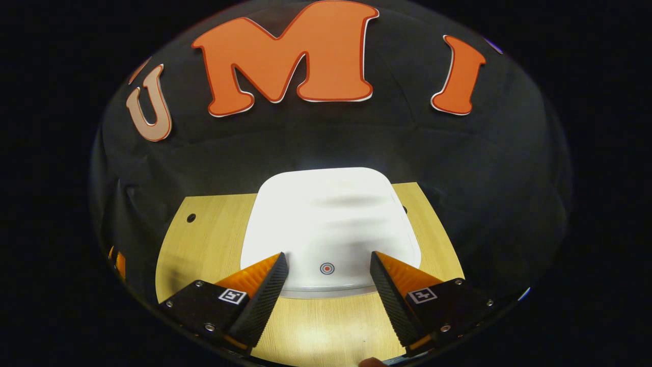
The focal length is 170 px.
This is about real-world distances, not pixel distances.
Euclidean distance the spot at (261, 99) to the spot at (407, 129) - 346 mm.
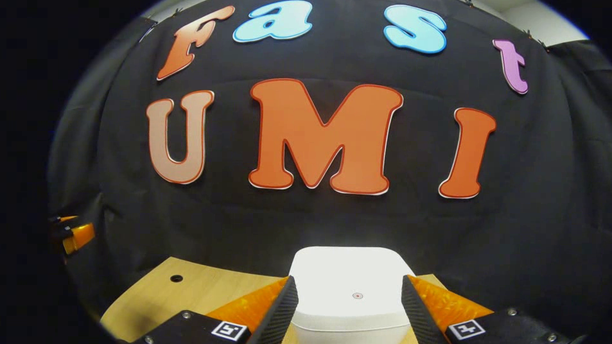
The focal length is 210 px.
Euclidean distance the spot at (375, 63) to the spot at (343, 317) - 565 mm.
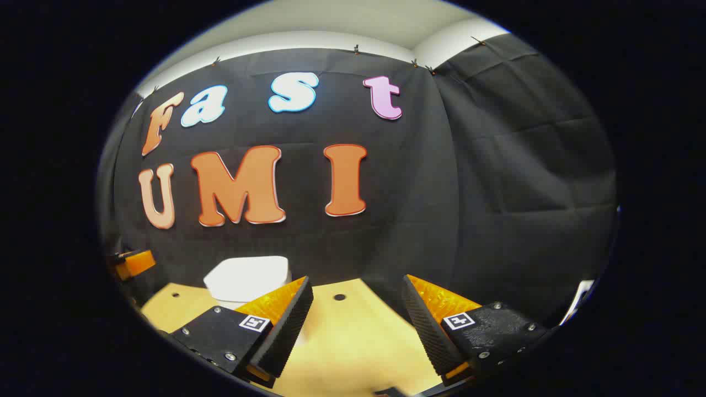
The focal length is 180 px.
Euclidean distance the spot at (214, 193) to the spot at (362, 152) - 594 mm.
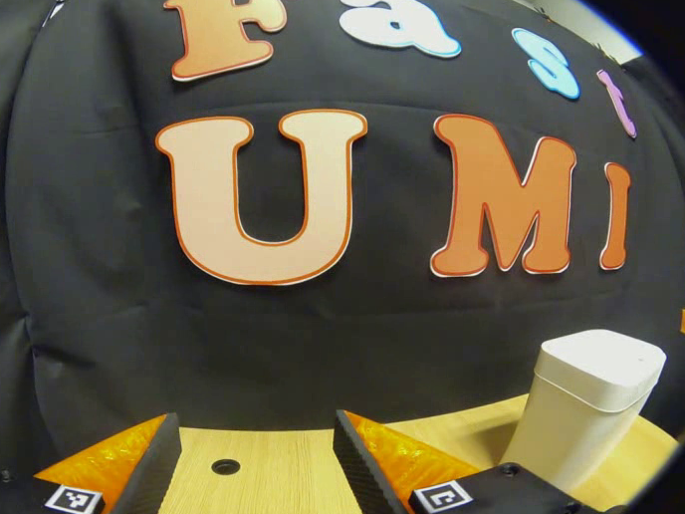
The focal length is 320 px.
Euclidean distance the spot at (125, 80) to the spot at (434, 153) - 580 mm.
